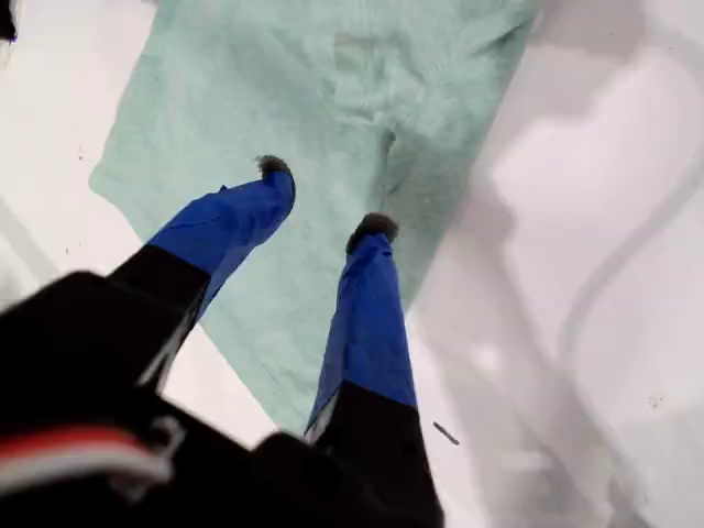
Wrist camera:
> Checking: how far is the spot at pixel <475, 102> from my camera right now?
23.9 centimetres.
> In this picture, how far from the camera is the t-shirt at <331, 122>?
28.0 centimetres.
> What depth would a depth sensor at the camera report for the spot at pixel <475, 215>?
25.5 centimetres.
